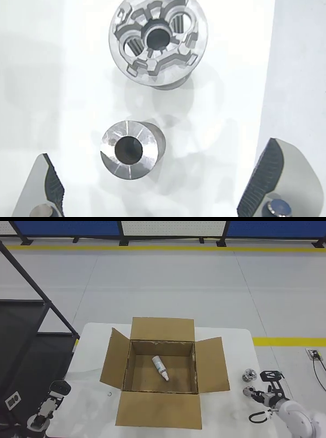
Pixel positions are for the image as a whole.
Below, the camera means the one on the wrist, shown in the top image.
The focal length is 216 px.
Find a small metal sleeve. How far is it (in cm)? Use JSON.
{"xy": [131, 156], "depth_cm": 14.5}
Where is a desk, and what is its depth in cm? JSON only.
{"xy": [21, 31], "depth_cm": 19.6}
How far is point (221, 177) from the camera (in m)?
0.18
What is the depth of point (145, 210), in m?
0.19
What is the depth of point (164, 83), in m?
0.13
